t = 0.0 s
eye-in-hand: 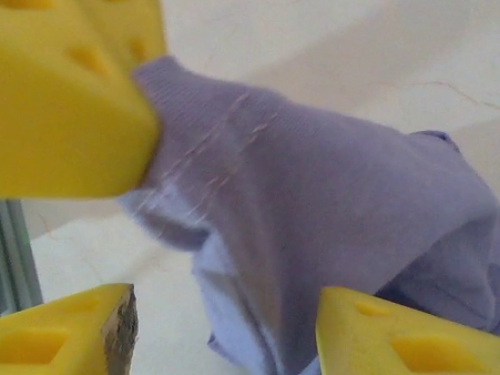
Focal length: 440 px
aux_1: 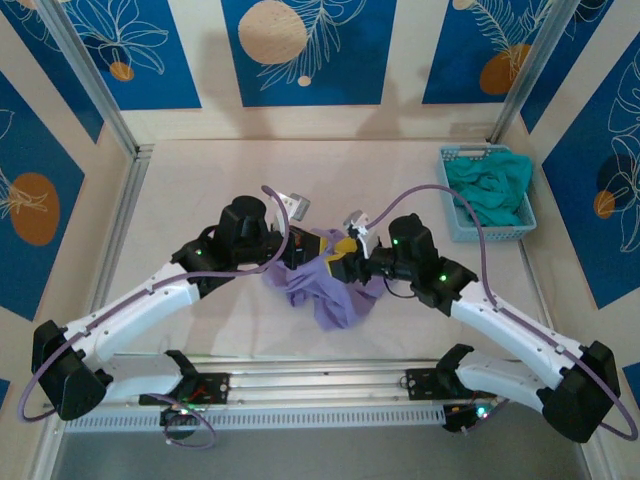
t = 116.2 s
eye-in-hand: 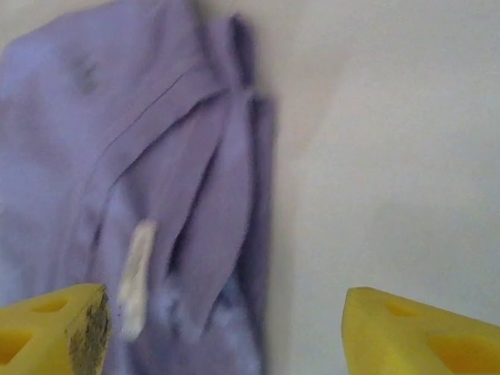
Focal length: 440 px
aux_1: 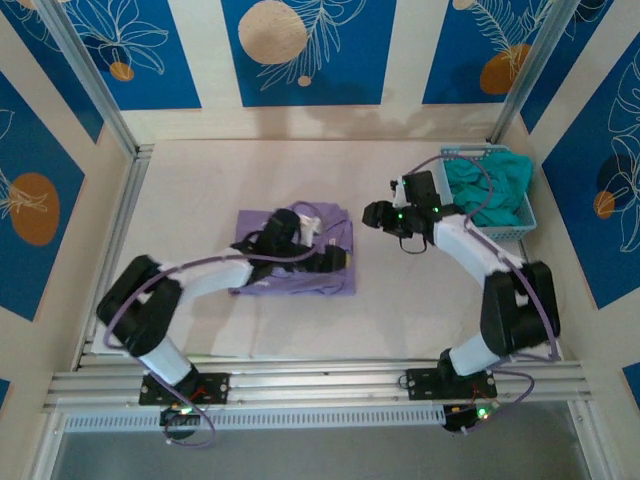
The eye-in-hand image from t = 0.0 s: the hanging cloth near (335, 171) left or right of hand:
Right.
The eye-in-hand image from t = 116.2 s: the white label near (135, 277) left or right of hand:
Left.
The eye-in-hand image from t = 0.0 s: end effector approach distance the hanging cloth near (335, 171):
11 millimeters.
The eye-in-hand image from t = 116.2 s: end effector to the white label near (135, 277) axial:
95 millimeters.
